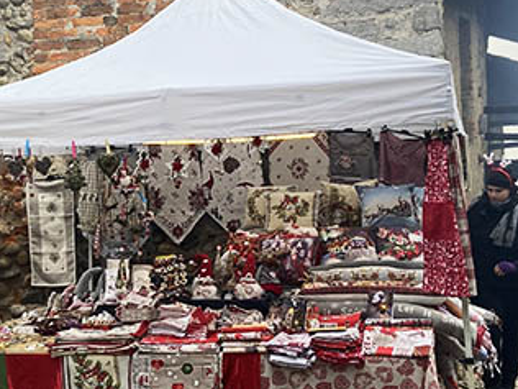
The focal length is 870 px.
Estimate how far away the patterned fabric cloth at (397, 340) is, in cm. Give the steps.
Edges: (362, 341), (434, 343)
Actual span ≈ 37.4 cm
Apparent span = √((434 - 362)² + (343 - 341)²) = 72 px
Depth = focal length · actual span / apparent span = 870 · 37.4 / 72 = 451.9 cm
